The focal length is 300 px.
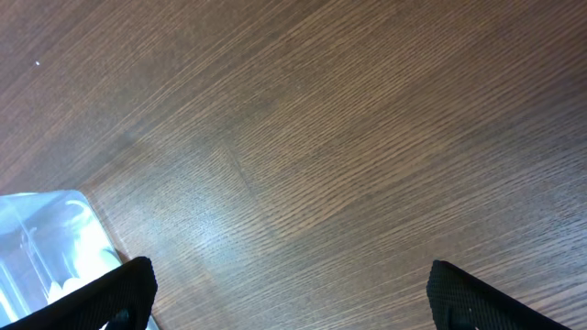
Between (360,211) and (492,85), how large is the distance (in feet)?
0.413

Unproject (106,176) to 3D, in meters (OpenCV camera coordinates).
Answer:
(-0.179, 0.012, 0.288)

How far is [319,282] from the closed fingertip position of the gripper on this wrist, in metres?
0.161

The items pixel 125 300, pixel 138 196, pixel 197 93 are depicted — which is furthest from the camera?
pixel 138 196

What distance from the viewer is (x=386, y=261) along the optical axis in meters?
0.227

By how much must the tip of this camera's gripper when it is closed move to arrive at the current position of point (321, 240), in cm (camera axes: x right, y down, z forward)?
(2.5, 2.7, 14.4)

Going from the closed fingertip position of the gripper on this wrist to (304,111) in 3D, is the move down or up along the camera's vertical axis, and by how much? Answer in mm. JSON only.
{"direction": "up", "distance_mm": 76}

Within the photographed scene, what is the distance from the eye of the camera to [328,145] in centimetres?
23.1

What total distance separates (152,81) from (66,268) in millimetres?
217

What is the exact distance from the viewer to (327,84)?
0.749ft

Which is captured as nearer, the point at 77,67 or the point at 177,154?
the point at 177,154

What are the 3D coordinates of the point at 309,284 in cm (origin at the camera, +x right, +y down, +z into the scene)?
(1.5, 9.9, 24.3)

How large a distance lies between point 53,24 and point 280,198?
0.285 m

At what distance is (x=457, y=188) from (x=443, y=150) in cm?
2.8

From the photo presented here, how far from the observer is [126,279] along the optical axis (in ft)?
0.259

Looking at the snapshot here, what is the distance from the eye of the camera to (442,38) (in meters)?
0.206

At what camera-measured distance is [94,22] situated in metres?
0.279

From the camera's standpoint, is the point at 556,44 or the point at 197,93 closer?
the point at 556,44

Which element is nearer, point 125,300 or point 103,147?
point 125,300

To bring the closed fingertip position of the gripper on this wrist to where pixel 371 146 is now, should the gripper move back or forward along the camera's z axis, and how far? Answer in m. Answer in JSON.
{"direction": "forward", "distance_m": 0.128}

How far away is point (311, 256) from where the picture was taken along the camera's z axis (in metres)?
0.241

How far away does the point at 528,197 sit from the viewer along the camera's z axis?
200mm

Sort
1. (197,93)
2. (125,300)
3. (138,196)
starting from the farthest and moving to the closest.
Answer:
(138,196) → (197,93) → (125,300)

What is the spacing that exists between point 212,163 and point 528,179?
236 mm

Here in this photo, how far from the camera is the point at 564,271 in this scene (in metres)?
0.198

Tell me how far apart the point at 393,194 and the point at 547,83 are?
0.121 metres

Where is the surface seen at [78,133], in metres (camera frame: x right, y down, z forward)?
(-0.211, -0.030, 0.293)
